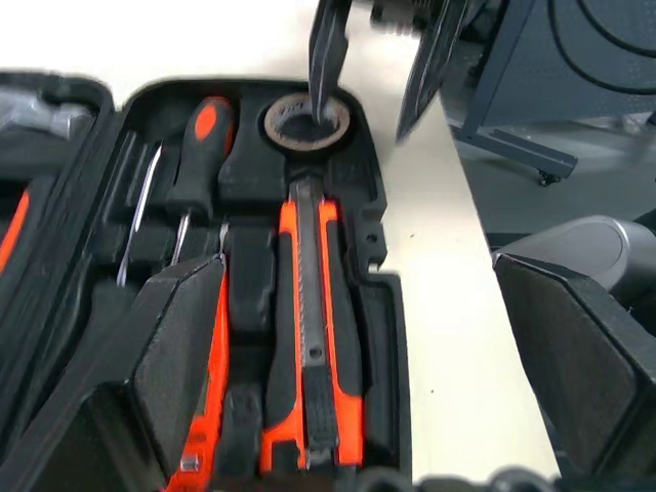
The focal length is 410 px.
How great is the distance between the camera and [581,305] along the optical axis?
0.071 meters

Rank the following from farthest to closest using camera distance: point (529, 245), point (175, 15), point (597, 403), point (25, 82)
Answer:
point (529, 245) → point (175, 15) → point (25, 82) → point (597, 403)

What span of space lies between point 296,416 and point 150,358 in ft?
0.312

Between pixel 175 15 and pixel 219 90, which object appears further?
pixel 175 15

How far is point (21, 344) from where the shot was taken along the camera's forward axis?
146mm

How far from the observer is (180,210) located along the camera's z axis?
7.77 inches

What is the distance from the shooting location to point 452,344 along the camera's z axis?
183mm

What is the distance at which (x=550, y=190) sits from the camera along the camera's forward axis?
1145mm

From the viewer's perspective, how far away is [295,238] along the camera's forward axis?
7.48 inches

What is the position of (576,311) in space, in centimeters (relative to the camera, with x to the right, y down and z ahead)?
(4.4, 1.1, 7.2)

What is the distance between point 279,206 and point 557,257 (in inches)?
11.38

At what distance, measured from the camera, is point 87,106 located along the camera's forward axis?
0.240m

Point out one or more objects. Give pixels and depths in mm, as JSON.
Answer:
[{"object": "knife", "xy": [313, 338], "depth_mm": 163}, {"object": "tape", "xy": [306, 120], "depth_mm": 245}]

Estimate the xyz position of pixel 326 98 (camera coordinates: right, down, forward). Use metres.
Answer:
(-0.001, -0.086, 0.232)

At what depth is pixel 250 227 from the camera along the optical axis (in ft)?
0.671

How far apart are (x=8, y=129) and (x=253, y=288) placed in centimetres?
17.3

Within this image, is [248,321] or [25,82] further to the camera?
[25,82]

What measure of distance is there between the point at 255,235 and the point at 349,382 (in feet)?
0.260
